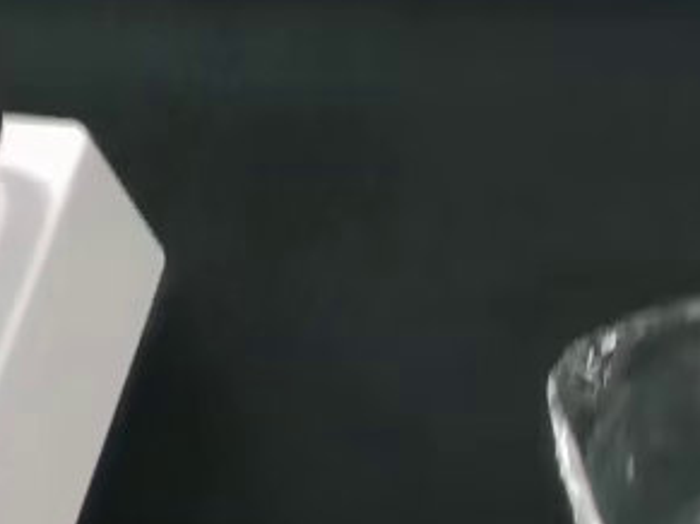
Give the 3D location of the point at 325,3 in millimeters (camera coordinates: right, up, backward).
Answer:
(-6, 64, -365)

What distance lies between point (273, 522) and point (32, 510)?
0.156ft

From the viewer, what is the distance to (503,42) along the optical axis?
0.349 meters

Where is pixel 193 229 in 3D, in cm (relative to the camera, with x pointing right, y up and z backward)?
(-3.6, 0.7, -33.8)

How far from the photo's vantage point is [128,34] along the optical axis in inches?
14.65

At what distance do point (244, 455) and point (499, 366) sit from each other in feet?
0.185

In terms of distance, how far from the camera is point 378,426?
0.304 meters

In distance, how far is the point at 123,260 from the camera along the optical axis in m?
0.309

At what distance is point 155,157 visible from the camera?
351mm

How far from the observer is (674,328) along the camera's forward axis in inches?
8.79

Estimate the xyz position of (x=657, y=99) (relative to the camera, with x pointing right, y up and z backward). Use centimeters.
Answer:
(7.0, 3.7, -33.2)

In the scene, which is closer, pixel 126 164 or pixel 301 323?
pixel 301 323

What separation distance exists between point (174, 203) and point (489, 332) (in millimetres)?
83

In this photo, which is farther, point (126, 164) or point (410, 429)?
point (126, 164)

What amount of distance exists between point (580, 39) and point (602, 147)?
0.031m

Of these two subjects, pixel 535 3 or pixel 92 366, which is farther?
pixel 535 3

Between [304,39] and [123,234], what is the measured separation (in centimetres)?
8.0

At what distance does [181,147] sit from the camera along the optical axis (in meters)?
0.350

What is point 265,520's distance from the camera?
0.978ft

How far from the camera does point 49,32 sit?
0.377 m

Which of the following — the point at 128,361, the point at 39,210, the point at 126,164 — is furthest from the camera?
the point at 126,164

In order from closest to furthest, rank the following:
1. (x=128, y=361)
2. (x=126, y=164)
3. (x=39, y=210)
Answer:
(x=39, y=210), (x=128, y=361), (x=126, y=164)

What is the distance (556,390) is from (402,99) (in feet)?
0.460
